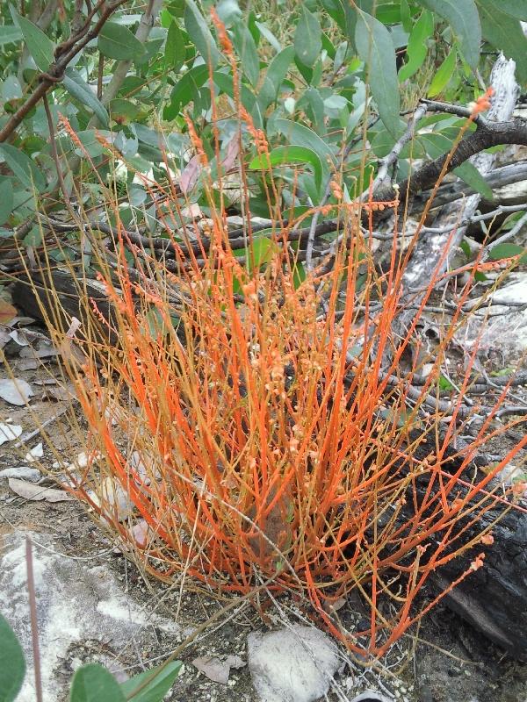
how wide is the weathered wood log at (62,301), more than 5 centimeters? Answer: yes
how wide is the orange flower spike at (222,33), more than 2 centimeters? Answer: no
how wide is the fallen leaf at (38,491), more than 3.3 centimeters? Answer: no
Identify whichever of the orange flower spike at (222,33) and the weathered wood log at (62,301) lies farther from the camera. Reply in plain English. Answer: the weathered wood log
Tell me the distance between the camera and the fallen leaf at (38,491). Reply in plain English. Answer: About 109.5 centimeters from the camera.
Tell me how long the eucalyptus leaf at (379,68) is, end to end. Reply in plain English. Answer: I'd guess 11.1 centimeters.
